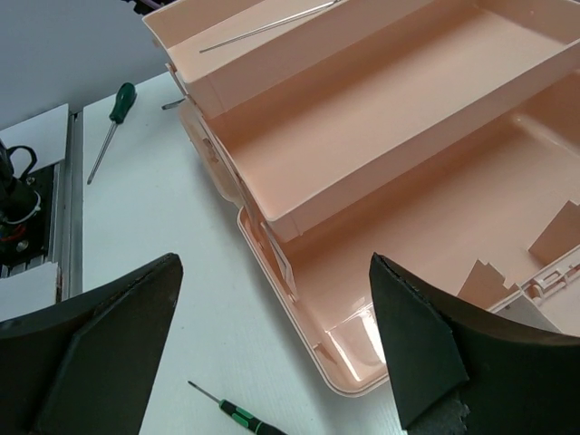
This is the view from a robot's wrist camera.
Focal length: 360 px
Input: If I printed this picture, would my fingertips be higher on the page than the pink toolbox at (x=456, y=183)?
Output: No.
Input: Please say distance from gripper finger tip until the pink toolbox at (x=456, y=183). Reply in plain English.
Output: Distance is 15.2in.
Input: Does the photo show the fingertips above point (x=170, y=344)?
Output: Yes.
